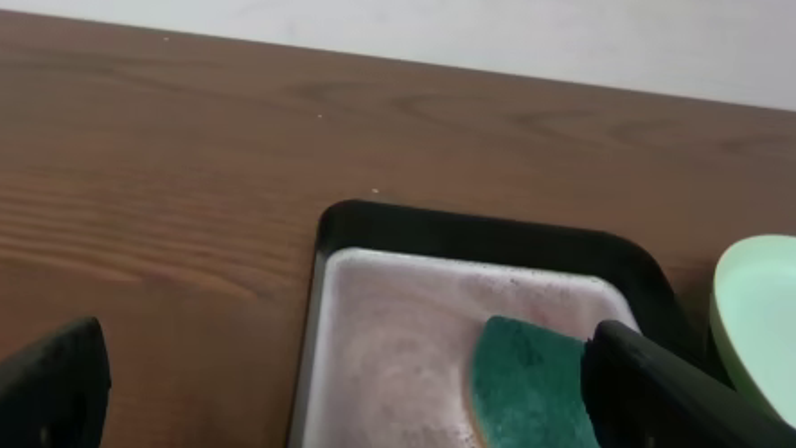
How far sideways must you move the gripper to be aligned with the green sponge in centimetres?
Centering the tool tip on the green sponge calls for a sideways translation of 7.5 cm to the right.
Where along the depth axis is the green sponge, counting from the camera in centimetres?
The green sponge sits 23.5 cm from the camera.
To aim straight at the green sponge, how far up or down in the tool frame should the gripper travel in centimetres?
To line the gripper up with the green sponge in its own frame, it must move 13.2 cm down.
